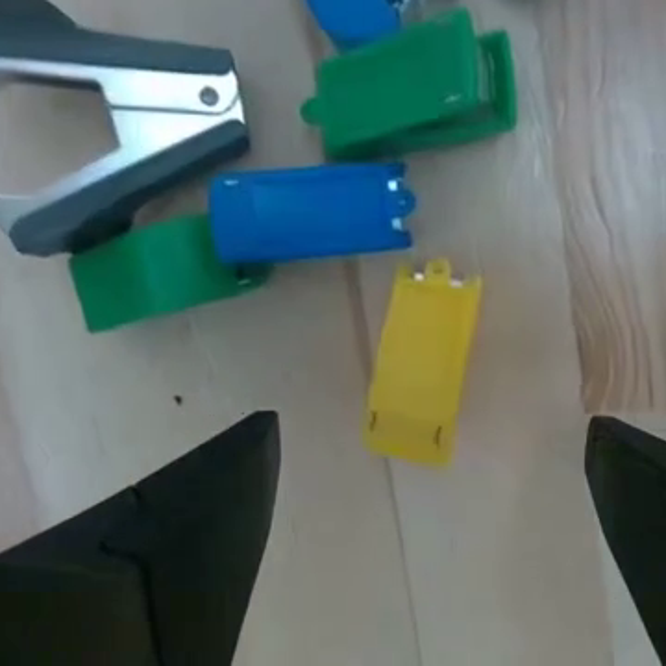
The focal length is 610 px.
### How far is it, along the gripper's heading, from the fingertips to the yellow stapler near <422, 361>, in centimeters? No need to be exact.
1 cm

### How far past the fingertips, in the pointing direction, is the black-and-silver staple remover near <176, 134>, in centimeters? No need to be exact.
3 cm

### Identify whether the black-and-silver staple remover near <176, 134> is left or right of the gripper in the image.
Left

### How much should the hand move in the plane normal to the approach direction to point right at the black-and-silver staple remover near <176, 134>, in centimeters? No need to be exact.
5 cm left, 5 cm up

